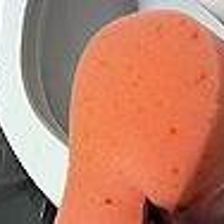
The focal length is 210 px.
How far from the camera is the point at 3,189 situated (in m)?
0.920

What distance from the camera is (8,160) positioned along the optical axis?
90.0 cm

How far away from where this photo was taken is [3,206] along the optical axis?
0.947m

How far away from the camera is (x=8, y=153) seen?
2.897ft

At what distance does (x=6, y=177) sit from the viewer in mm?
937

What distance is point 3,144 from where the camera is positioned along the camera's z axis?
0.846 meters
